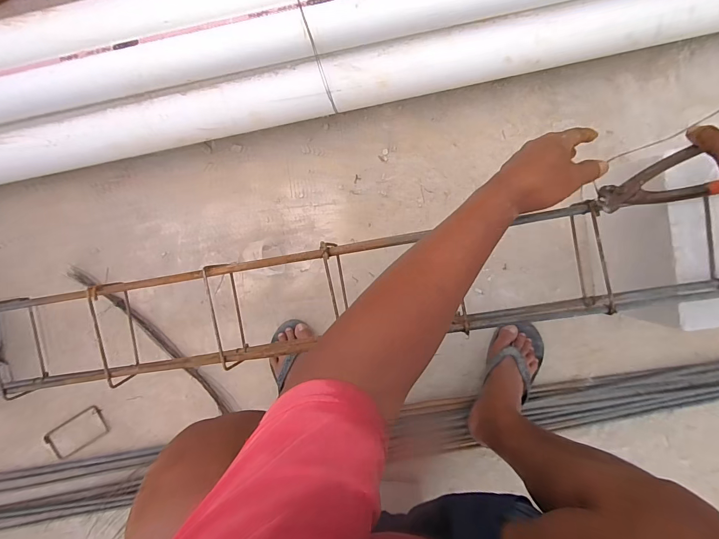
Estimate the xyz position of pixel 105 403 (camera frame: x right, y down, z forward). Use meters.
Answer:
(-0.594, 0.314, 0.821)

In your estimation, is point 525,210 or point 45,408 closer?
point 525,210

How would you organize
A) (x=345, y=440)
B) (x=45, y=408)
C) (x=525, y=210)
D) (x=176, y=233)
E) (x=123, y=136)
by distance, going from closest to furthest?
(x=345, y=440) < (x=525, y=210) < (x=123, y=136) < (x=176, y=233) < (x=45, y=408)

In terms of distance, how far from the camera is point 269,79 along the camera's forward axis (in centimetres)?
58.4

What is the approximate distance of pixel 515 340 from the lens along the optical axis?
0.690 metres

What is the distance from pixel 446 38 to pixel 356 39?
0.148 m

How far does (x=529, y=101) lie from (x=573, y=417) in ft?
2.109

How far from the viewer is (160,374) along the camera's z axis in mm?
795

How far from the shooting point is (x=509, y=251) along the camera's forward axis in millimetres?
703

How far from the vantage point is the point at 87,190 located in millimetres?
764

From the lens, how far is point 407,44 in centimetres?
56.1

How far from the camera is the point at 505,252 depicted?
70.7 centimetres

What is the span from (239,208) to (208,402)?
42.7 centimetres

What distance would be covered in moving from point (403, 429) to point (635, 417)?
477 millimetres

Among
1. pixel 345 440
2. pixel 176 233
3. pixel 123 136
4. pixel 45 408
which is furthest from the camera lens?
pixel 45 408

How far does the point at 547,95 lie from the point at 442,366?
577 mm

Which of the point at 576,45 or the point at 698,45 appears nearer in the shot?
the point at 576,45

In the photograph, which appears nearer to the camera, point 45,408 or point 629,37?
point 629,37

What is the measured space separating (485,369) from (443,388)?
96 mm

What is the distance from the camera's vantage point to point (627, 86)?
67.6 centimetres

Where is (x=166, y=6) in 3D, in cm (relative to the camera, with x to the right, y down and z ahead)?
(-30.8, -41.9, 56.0)

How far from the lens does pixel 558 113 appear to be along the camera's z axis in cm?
68.8

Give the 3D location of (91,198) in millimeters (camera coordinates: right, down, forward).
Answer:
(-579, -153, 761)
